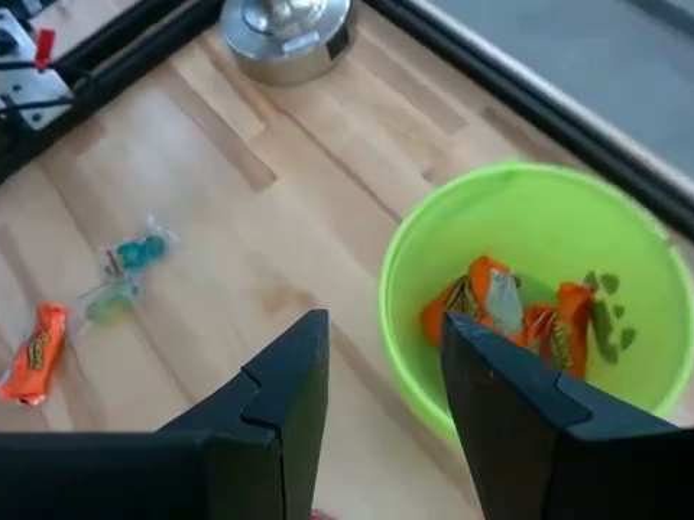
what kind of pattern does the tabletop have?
it has a wood grain pattern made of light and darker strips.
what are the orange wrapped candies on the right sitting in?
a lime green bowl
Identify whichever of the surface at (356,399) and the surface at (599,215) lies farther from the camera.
the surface at (356,399)
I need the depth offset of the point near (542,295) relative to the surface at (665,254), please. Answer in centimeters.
9.1 cm
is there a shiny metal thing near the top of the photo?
yes, there's a round silver metal piece up there.
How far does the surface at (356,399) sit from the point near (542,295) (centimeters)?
14.7 cm
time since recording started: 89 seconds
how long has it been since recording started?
89 seconds
